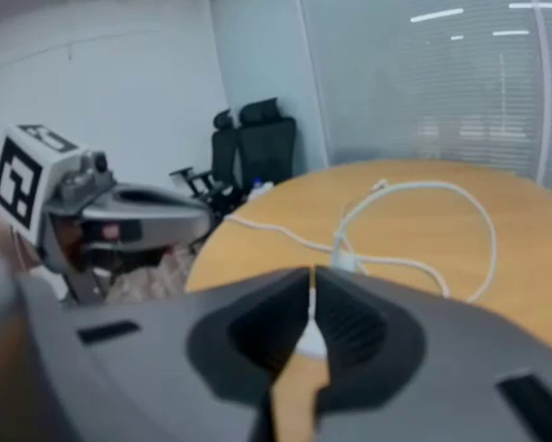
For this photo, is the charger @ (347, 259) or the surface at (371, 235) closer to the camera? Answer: the charger @ (347, 259)
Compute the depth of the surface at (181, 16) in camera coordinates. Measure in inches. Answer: 45.9 inches
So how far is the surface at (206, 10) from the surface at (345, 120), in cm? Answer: 188.2 centimetres
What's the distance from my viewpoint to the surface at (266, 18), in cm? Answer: 85.4 centimetres
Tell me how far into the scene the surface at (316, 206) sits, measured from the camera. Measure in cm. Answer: 56.6 centimetres
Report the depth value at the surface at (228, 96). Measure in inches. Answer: 62.7 inches
